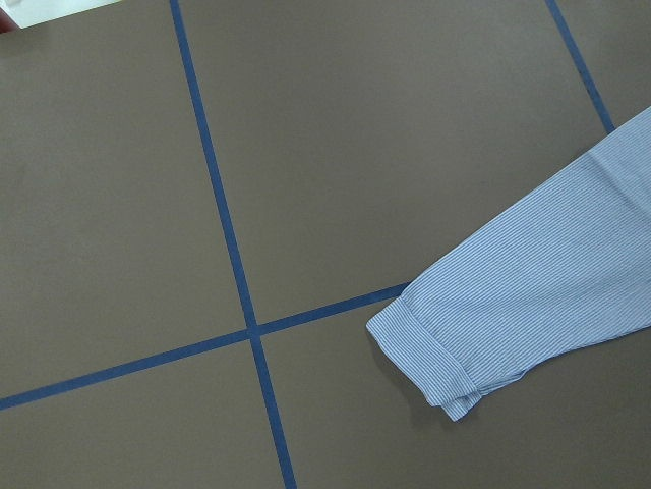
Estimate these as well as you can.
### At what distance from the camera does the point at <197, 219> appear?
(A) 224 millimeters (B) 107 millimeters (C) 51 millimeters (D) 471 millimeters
D

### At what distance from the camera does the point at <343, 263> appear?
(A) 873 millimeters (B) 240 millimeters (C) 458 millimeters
C

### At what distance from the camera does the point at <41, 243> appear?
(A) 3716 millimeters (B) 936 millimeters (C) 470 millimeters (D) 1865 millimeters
C

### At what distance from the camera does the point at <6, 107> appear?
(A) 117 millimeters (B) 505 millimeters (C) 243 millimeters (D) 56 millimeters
B

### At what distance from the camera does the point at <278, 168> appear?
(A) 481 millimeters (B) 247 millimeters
A

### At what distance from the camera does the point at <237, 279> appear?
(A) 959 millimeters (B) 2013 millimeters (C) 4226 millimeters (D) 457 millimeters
D

